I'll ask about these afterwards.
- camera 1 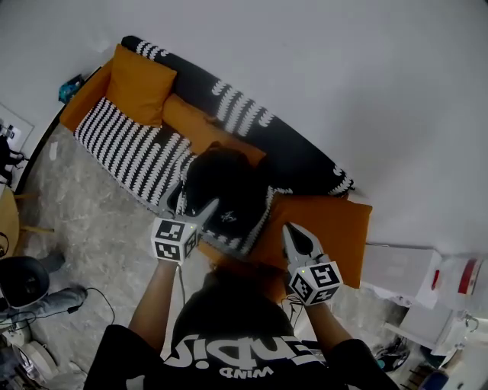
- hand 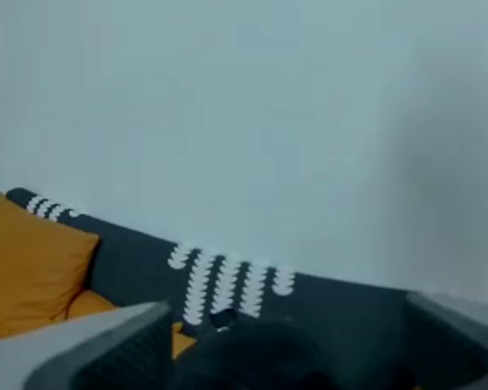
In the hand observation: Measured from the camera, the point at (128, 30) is 0.569 m away.
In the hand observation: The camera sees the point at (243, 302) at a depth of 0.557 m.
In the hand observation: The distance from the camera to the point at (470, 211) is 0.460 m.
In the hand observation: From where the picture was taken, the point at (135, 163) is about 0.638 m away.
